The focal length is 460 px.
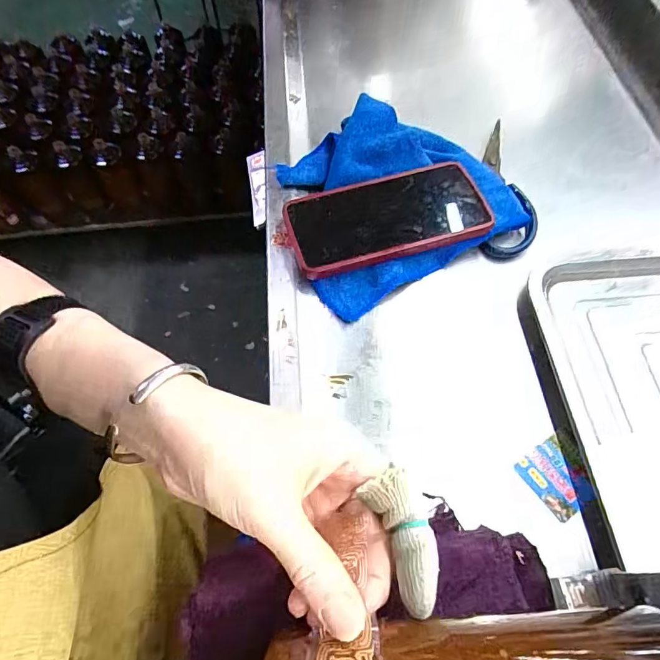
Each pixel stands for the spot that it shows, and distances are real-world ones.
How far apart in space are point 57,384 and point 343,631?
7.65 inches

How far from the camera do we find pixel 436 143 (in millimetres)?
436

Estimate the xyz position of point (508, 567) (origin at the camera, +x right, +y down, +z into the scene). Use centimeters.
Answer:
(10.2, 13.6, 26.1)

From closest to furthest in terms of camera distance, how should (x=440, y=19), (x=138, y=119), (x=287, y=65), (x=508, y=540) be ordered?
(x=508, y=540) < (x=287, y=65) < (x=440, y=19) < (x=138, y=119)

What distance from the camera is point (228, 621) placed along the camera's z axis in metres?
0.22

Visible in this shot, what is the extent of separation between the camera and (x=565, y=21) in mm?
893

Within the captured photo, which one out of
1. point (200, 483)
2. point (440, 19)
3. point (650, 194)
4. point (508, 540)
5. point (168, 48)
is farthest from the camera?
point (168, 48)

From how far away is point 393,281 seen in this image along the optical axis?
14.58 inches

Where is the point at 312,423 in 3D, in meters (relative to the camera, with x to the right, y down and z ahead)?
(-0.009, 0.048, 0.232)

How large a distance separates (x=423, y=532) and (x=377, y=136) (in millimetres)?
349

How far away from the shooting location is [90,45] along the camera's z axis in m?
1.26

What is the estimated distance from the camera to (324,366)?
34.2cm

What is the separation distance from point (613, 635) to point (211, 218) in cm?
117.7

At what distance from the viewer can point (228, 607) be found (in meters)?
0.23

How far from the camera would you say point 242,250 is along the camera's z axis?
123.5 cm

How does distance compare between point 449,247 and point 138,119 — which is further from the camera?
point 138,119

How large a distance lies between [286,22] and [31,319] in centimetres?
52.5

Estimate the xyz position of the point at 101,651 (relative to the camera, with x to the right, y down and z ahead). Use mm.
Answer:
(-135, 191, 271)

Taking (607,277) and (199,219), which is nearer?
(607,277)

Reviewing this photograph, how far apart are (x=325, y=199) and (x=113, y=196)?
1.00m

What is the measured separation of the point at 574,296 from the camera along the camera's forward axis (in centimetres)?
37.3

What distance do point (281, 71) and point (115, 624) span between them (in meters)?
0.73

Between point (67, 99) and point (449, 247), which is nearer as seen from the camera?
point (449, 247)
